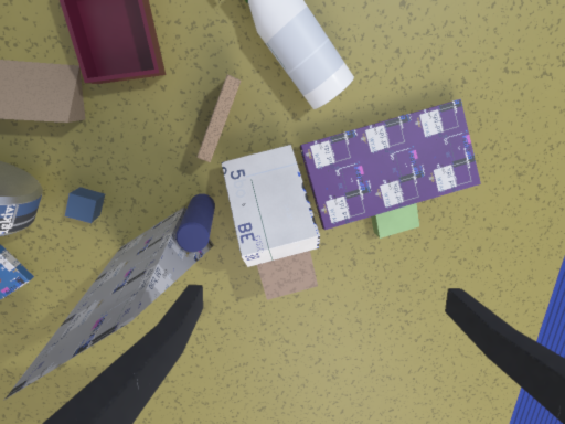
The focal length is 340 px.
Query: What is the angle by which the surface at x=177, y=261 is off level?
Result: 90 degrees
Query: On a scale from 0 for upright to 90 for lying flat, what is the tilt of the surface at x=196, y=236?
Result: 90 degrees
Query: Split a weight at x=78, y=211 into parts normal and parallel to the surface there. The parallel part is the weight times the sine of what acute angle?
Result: 0 degrees
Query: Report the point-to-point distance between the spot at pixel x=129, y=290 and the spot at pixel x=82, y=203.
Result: 0.140 m
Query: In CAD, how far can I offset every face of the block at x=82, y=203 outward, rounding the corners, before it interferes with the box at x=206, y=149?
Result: 0.101 m
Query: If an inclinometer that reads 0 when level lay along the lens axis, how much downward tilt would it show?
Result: 70 degrees
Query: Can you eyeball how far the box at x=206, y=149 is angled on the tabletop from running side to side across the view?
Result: 66 degrees
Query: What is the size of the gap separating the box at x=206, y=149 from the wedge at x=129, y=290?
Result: 0.059 m
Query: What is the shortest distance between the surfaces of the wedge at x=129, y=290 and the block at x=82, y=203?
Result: 0.037 m
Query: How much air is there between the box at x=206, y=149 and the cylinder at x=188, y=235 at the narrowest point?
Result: 0.040 m
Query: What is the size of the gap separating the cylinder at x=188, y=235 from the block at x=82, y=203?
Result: 0.079 m
